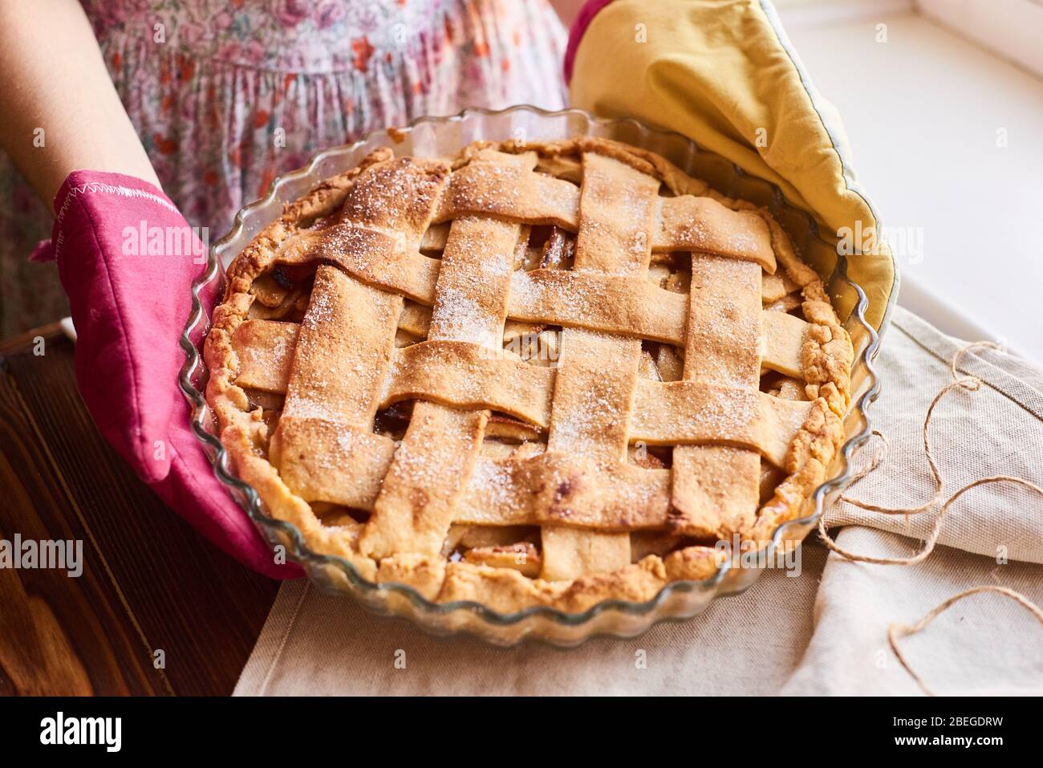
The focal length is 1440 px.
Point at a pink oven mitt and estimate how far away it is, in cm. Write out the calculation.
Position in the image: (142, 343)
Endpoints: (86, 171), (254, 569)
Span in pixels = sqrt((254 - 86)^2 + (569 - 171)^2) = 432 px
Physical span: about 17.2 cm
Depth = focal length * physical span / span in pixels = 1440 * 17.2 / 432 = 57.3 cm
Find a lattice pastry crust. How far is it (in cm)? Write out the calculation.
Position in the image: (529, 372)
Endpoints: (205, 357), (847, 383)
Span in pixels = sqrt((847 - 205)^2 + (383 - 357)^2) = 643 px
Physical span: about 26.4 cm
Depth = focal length * physical span / span in pixels = 1440 * 26.4 / 643 = 59.1 cm
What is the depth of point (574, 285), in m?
0.62
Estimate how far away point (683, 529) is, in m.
0.55
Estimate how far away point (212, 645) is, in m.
0.57
